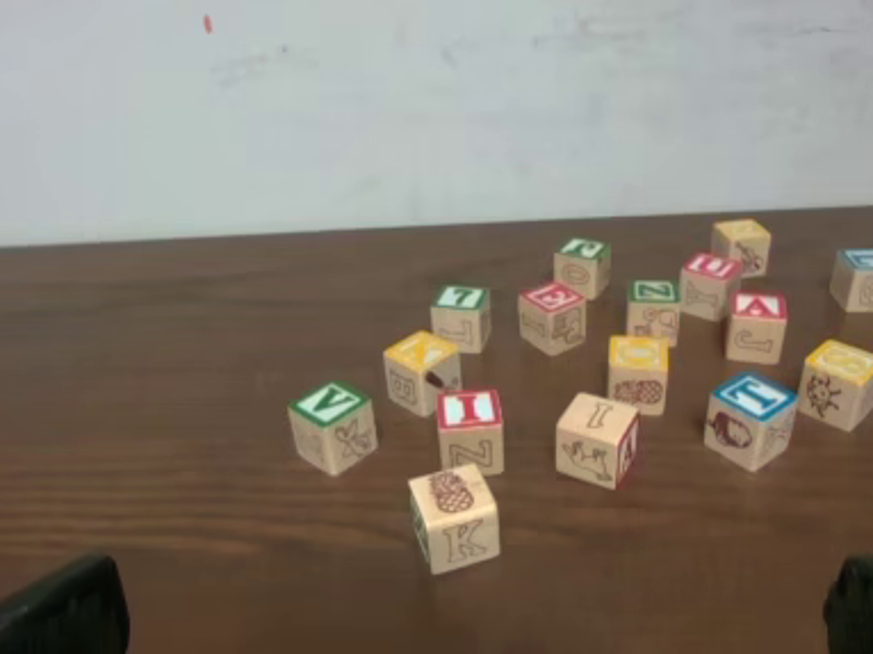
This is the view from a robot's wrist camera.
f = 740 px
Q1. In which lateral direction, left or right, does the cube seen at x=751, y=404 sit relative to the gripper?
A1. Right

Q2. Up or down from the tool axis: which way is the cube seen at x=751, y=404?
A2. Down

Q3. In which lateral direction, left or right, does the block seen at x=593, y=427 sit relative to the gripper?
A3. Right

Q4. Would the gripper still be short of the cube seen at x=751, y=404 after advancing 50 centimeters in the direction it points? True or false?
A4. False

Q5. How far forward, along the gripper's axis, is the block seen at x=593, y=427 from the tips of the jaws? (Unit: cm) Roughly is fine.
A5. ~21 centimeters

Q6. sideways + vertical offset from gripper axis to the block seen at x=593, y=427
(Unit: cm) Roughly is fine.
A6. 6 centimeters to the right, 11 centimeters down

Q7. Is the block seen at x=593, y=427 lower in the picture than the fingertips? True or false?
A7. False

